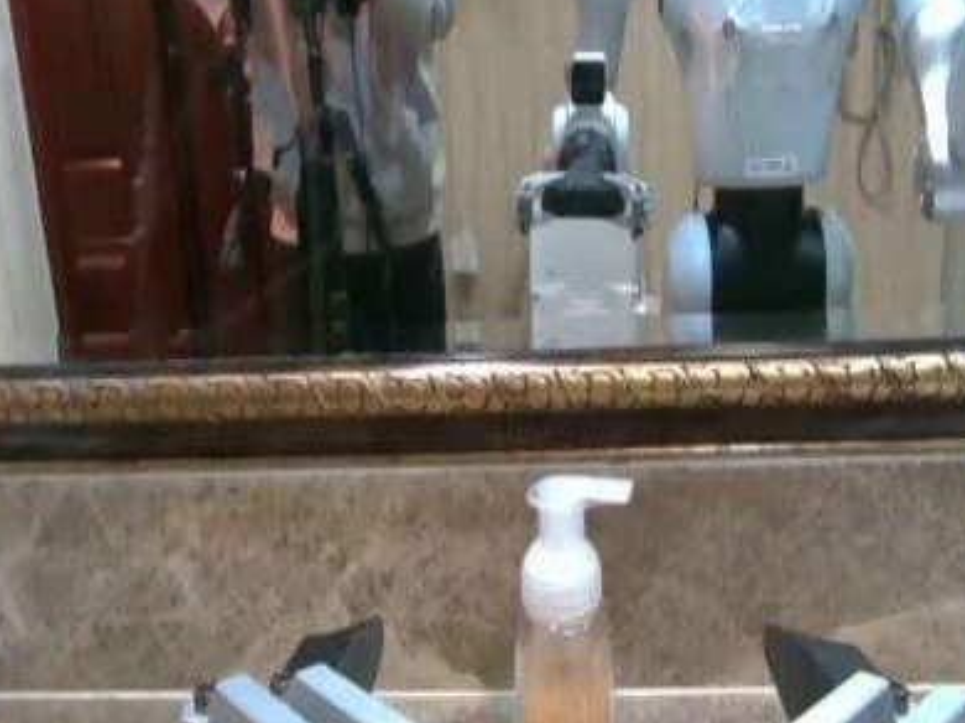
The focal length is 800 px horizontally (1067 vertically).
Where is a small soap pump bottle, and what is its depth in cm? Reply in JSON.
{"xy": [565, 640], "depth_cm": 39.1}
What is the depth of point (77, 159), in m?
1.69
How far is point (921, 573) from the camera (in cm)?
48.9
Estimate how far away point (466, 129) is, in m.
2.71
